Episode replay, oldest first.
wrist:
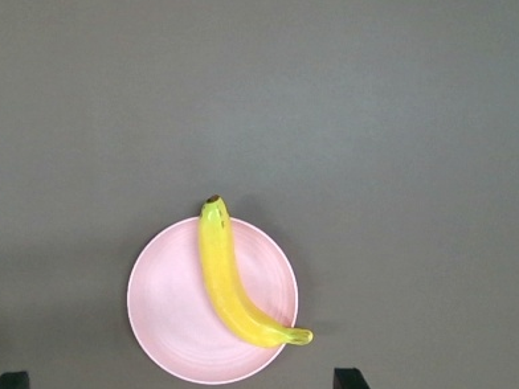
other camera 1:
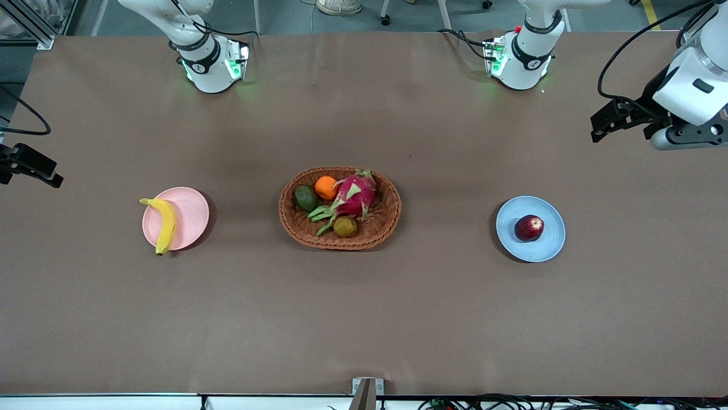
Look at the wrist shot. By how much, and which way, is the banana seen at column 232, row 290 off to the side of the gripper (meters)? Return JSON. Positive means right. {"right_m": 0.033}
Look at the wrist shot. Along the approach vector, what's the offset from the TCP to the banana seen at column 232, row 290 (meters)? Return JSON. {"result_m": 0.416}
